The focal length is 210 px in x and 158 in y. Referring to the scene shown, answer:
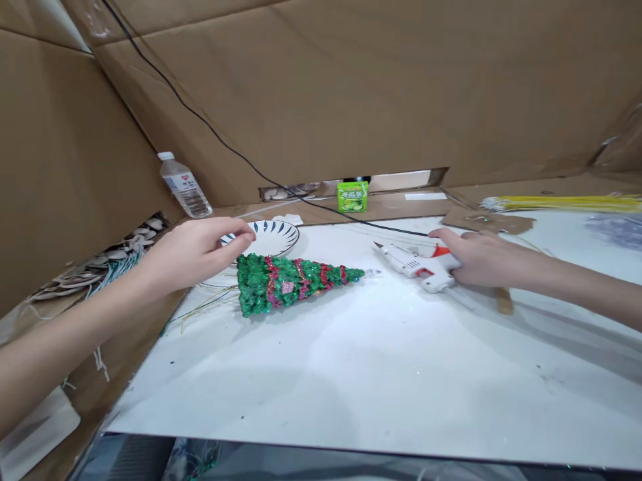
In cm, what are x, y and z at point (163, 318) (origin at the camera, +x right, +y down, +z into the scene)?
(-21.6, 14.3, 26.3)

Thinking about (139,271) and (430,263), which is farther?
(430,263)

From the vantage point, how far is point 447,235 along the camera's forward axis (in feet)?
0.974

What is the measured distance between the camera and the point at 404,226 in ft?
1.462

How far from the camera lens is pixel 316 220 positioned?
1.613 feet

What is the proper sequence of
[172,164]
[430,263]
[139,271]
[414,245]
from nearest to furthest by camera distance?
[139,271], [430,263], [414,245], [172,164]

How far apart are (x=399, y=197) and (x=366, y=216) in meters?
0.139

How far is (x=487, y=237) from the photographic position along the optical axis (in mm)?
273

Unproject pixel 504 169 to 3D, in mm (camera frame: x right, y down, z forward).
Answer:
(430, -222, 562)

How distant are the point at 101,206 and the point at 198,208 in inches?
8.35

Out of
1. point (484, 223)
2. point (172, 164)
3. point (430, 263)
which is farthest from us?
point (172, 164)

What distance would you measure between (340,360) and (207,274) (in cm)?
17.2

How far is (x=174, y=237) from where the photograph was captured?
0.584 ft

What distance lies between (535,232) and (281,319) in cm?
44.5

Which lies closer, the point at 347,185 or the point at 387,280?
the point at 387,280

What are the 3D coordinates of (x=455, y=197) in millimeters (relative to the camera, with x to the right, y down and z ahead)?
(312, -133, 542)

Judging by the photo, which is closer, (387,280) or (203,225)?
(203,225)

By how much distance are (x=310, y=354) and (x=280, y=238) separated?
0.894ft

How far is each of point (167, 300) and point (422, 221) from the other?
1.638 feet

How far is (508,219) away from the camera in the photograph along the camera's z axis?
0.427 m

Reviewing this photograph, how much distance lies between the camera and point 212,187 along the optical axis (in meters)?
0.566

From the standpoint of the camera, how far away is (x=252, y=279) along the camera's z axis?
0.213 m

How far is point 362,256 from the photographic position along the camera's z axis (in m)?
0.367
